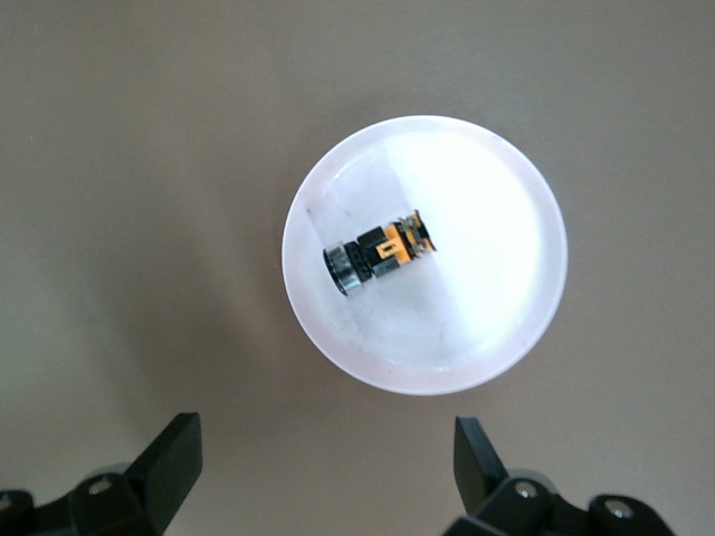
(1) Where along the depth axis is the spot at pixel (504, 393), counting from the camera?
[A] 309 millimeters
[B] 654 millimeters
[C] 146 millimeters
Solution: A
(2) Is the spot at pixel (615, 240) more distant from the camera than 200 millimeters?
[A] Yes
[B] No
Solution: A
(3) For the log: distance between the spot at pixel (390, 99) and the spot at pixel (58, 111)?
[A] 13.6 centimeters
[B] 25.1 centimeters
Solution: B
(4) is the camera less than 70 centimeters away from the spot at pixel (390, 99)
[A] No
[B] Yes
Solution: B
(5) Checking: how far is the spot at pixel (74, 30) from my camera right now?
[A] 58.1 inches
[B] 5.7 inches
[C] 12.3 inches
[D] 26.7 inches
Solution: C
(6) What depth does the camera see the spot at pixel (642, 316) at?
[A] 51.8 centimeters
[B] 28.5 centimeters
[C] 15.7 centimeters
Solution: B
